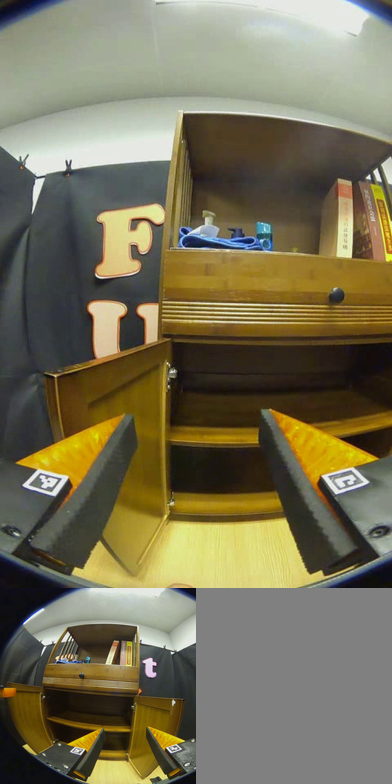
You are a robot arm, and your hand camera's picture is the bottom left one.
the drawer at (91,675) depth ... 43.5 cm.
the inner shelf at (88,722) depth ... 54.4 cm.
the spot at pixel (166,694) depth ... 83.9 cm.
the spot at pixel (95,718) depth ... 66.3 cm.
